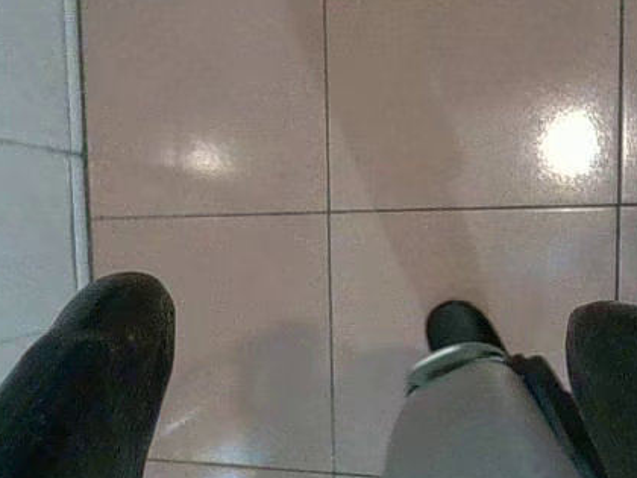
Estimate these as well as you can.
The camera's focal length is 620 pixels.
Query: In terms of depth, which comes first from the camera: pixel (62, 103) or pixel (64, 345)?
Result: pixel (64, 345)
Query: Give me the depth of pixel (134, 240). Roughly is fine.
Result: 74 centimeters
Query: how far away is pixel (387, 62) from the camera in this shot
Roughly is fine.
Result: 65 centimeters
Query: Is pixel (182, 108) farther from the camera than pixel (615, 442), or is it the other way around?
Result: pixel (182, 108)
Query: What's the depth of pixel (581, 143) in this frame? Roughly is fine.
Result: 61 centimeters
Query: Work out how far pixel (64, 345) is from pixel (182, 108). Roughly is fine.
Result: 67 centimeters
